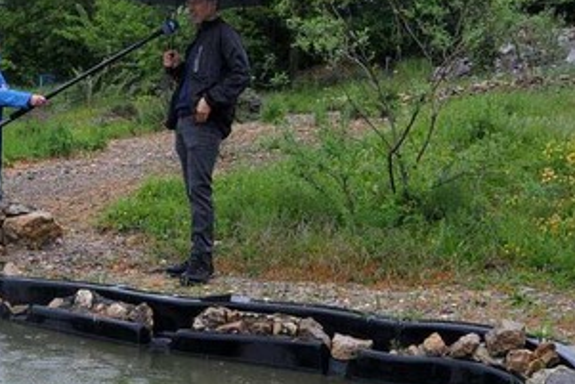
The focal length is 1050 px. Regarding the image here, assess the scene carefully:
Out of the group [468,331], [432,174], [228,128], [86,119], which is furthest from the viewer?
[86,119]

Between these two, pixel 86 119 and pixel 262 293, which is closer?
pixel 262 293

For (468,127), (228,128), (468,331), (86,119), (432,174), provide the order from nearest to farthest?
(468,331) < (228,128) < (432,174) < (468,127) < (86,119)

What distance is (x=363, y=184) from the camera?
8.17 m

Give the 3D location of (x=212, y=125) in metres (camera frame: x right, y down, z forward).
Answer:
(-0.47, -0.43, 6.67)

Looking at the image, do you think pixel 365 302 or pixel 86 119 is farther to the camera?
pixel 86 119

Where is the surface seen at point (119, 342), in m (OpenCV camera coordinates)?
(-0.98, 0.88, 6.11)

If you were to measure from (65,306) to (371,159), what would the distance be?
3115 millimetres

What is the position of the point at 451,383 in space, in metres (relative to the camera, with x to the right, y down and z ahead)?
(0.82, 0.96, 5.44)

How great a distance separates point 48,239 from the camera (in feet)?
26.4

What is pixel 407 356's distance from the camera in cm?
553

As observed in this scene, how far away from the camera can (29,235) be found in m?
7.92

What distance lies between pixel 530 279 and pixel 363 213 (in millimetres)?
1379

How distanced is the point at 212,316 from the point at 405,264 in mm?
1583

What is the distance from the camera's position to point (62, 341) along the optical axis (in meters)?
6.19

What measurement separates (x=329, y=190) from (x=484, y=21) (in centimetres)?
168

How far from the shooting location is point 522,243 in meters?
7.23

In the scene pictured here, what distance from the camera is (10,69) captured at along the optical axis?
2625 cm

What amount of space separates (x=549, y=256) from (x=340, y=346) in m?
1.98

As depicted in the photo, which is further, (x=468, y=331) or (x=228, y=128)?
(x=228, y=128)

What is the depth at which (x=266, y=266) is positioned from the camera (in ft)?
23.4

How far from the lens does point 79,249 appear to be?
792 cm

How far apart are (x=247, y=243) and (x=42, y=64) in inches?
789
